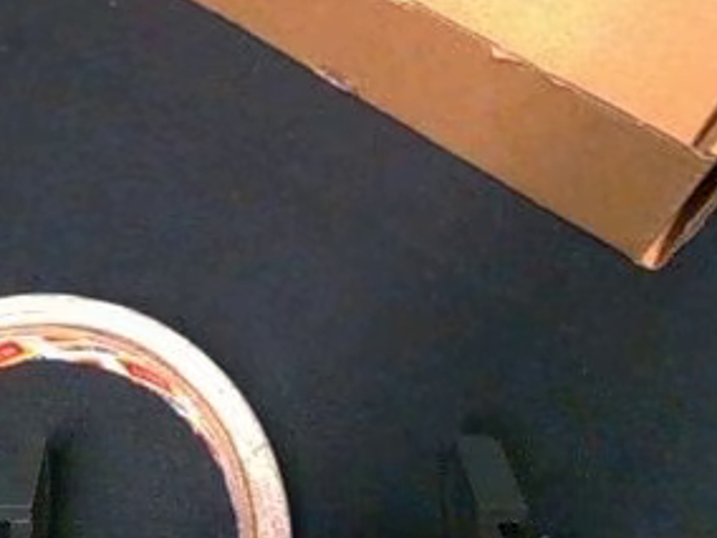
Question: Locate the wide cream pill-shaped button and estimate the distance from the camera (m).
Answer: I don't see any wide cream pill-shaped button in this image.

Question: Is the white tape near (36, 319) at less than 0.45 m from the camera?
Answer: Yes

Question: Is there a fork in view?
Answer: No

